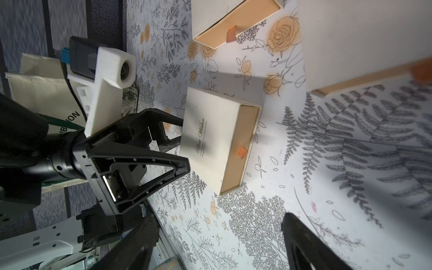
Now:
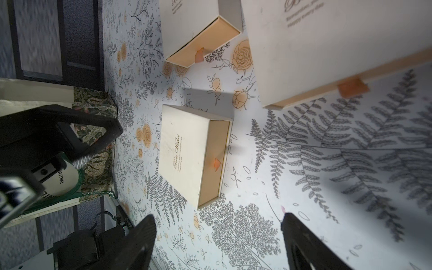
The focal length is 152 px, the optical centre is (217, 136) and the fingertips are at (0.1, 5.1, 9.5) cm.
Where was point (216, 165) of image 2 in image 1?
[241, 152]
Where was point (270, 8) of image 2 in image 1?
out of view
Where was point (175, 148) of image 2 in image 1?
[199, 132]
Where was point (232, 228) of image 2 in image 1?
[252, 218]
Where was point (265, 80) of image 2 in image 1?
[314, 59]
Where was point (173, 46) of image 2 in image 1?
[203, 23]
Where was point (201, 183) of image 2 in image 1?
[225, 170]
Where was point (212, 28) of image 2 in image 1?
[250, 2]
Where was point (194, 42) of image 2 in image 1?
[228, 18]
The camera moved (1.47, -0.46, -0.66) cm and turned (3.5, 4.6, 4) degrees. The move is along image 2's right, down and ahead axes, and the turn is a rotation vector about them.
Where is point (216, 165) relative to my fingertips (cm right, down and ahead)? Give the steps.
Same point in image 1: (241, 152)
Lens distortion: small
With the camera's turn undone = (241, 152) rotated by (-3.5, -4.6, -4) degrees = (230, 160)
Disparity in x = 230 - 216 = 14 px
Pixels from centre = 230 - 217 = 13 px
Depth = (focal length * move right - pixels from centre * move ahead) / disparity = (152 * 1.47 - 13 * (-0.66)) / 14 = (223.44 - (-8.58)) / 14 = 232.02 / 14 = 16.6 cm
Right of the camera: about -0.2 cm
Down from the camera: about 3.0 cm
From the fingertips = (right, down, depth) - fingertips = (-0.2, 3.0, 16.6) - (0.1, 5.1, 9.5) = (-0.3, -2.1, 7.1) cm
If I closed now, would that point be between the fingertips? no
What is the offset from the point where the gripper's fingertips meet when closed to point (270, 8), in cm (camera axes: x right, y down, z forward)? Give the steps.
Same point in image 1: out of view, so can't triangulate
Depth by eye: about 9.6 cm
Right of the camera: about 3.3 cm
Down from the camera: about -7.5 cm
From the fingertips = (right, down, depth) - fingertips = (3.3, -7.5, 9.6) - (0.1, 5.1, 9.5) = (3.2, -12.6, 0.1) cm
If I closed now, would that point be between the fingertips? no
